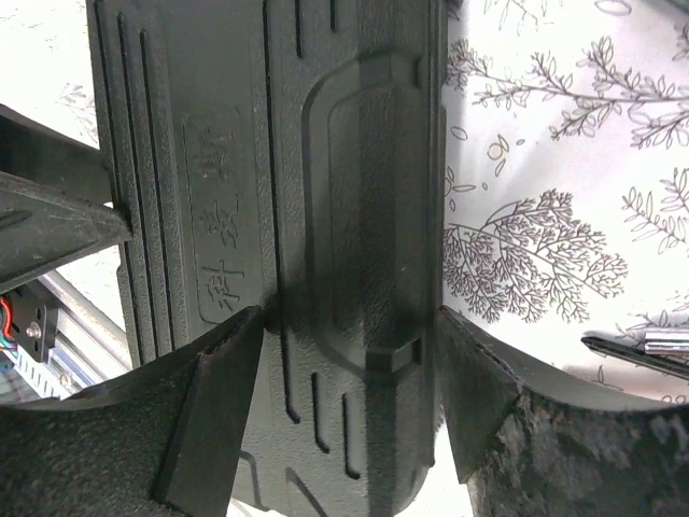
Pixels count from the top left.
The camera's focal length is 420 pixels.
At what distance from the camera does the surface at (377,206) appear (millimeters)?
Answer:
121 millimeters
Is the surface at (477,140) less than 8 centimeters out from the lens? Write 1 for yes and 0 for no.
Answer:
0
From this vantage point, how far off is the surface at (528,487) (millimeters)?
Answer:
72 millimeters
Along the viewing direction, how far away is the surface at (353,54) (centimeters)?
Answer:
11.5 centimeters
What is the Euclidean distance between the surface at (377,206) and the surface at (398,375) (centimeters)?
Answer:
5.3 centimeters
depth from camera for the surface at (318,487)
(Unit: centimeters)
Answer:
15.4 centimeters
